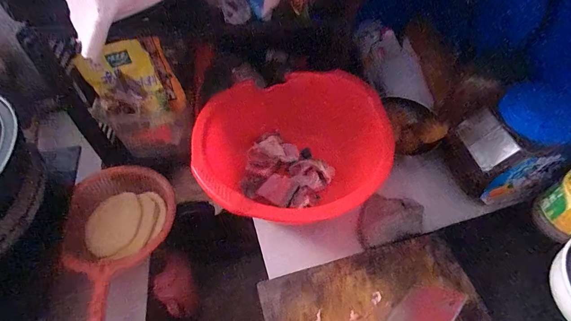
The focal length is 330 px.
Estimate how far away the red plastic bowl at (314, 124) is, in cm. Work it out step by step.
Edge pixels: (191, 146), (393, 146)
Real span ≈ 32.2 cm
Span in the image = 393 - 191 = 202 px
Distance from the camera = focal length * real span / span in the image = 330 * 32.2 / 202 = 52.6 cm
